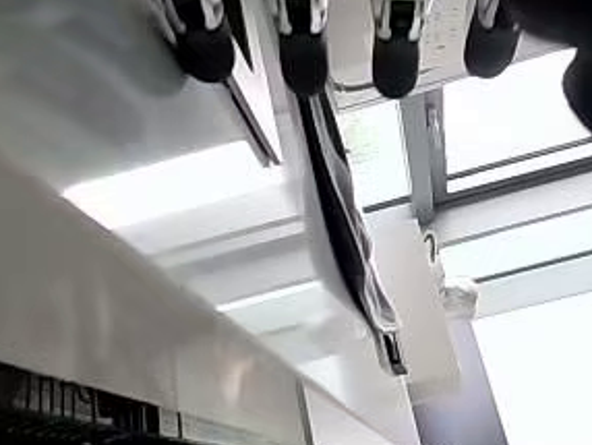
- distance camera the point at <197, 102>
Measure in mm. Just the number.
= 213
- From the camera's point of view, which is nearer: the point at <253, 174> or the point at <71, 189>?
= point at <71, 189>
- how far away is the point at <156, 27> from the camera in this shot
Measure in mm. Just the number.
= 184
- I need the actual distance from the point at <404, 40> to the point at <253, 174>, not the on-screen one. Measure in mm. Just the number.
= 111
